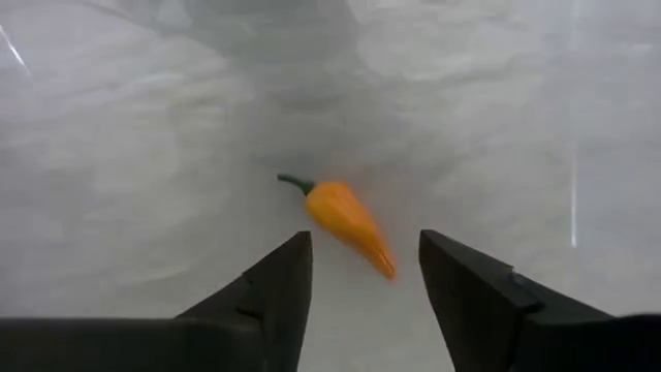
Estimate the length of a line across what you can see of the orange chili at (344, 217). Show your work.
Actual size ≈ 1.5 cm
Opposite edges: (330, 231), (361, 203)
Size in the image = √((361 - 330)² + (231 - 203)²) = 42 px
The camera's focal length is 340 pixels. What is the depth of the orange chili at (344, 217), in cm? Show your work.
Depth = focal length × actual size / size in the image = 340 × 1.5 / 42 = 12.1 cm
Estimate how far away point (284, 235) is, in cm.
13.1
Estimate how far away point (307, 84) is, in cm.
10.9
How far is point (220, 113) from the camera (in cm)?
11.0
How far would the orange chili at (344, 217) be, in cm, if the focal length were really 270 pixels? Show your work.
Depth = focal length × actual size / size in the image = 270 × 1.5 / 42 = 9.6 cm
